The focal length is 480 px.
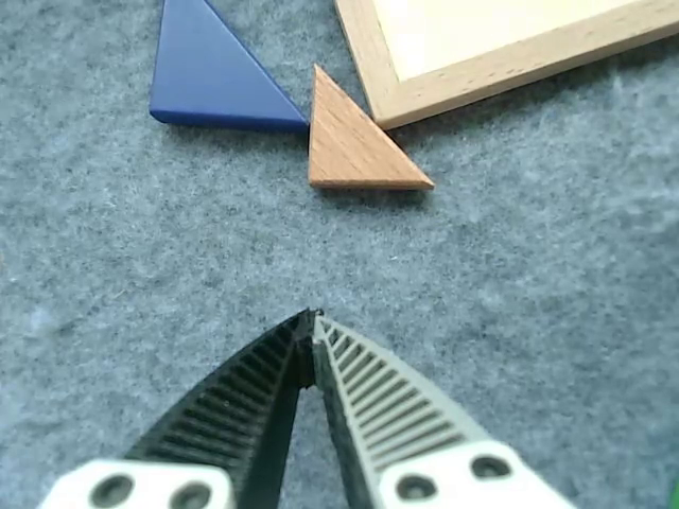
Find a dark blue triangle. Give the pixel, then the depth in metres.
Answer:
[213, 74], 0.137 metres

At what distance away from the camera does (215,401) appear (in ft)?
0.313

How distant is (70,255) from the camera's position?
148 millimetres

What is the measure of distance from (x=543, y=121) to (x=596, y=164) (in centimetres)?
1.8

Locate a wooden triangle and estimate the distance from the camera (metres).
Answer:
(350, 148), 0.130 metres

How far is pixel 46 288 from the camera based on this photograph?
148 millimetres

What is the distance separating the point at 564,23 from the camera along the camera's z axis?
0.132 metres

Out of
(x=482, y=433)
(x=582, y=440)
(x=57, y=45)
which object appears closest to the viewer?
(x=482, y=433)

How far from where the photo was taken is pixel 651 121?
0.129 m

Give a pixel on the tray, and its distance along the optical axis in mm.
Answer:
[499, 48], 128 mm

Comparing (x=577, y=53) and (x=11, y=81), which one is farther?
(x=11, y=81)

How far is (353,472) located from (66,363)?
0.105m

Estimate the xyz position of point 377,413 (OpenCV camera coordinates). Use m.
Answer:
(0.007, 0.030, 0.090)

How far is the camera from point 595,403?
125 mm

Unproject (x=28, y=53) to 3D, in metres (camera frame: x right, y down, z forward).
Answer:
(-0.101, -0.066, 0.156)

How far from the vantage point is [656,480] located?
0.400 feet

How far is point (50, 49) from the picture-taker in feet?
0.509

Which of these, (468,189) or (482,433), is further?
(468,189)

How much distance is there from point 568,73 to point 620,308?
0.214 ft

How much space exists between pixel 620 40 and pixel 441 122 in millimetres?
49
